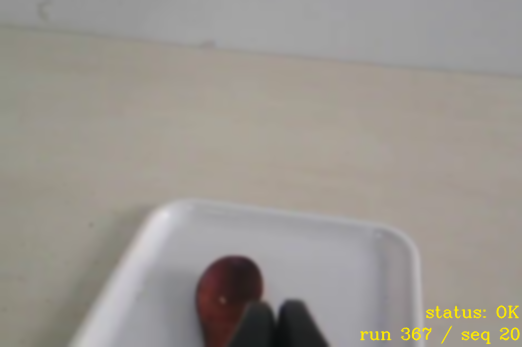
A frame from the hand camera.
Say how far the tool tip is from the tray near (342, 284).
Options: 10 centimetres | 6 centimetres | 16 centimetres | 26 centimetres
26 centimetres
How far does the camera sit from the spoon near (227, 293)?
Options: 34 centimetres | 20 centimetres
34 centimetres
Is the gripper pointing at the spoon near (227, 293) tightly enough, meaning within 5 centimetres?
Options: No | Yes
No
